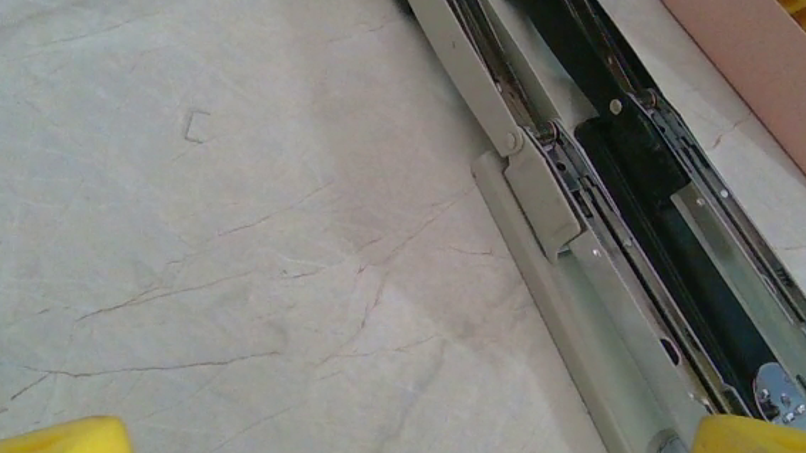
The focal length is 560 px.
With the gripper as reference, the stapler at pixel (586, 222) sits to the right.
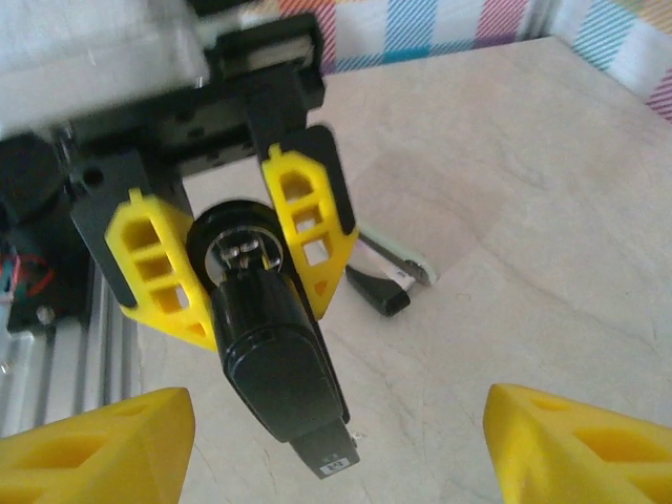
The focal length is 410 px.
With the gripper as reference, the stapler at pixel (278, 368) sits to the left.
